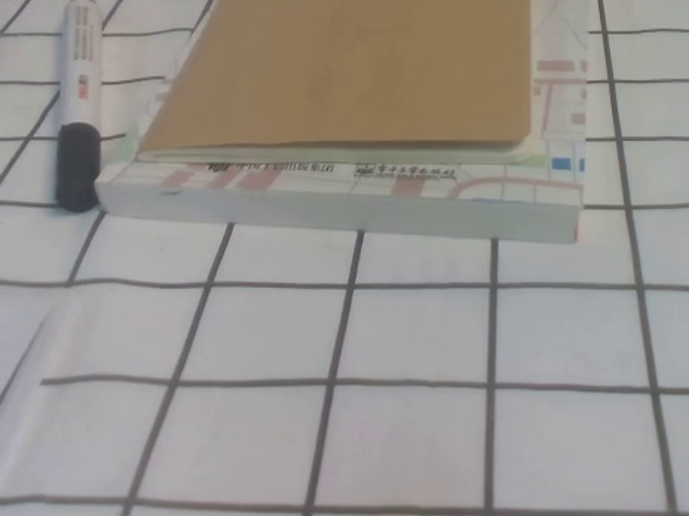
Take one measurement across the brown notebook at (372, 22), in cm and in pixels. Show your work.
True size ≈ 13.9 cm
Endpoints: (208, 22), (529, 22)
Size in pixels = 529 - 208 = 321 px
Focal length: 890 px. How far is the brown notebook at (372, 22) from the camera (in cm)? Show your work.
Depth = focal length × true size / size in pixels = 890 × 13.9 / 321 = 38.5 cm
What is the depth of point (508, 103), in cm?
33.1
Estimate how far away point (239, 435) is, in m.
0.261
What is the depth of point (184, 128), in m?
0.336
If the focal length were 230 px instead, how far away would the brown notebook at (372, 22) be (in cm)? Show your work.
Depth = focal length × true size / size in pixels = 230 × 13.9 / 321 = 10.0 cm
